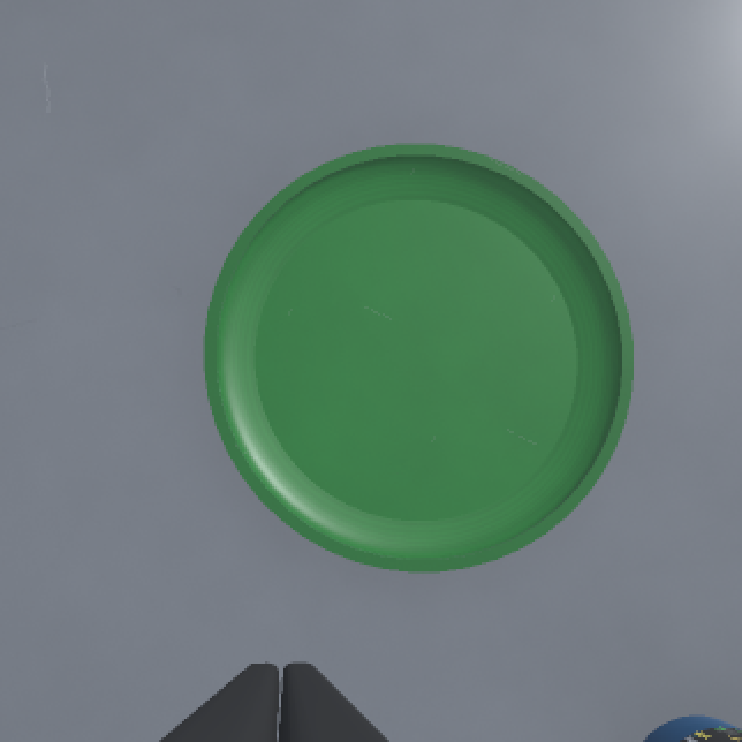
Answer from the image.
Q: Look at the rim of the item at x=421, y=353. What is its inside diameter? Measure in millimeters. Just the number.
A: 126
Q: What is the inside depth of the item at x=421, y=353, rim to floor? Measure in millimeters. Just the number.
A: 7
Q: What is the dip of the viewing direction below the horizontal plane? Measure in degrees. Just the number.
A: 78
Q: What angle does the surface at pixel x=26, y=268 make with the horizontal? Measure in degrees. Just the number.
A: 0
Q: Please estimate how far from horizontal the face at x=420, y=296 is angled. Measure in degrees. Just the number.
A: 0
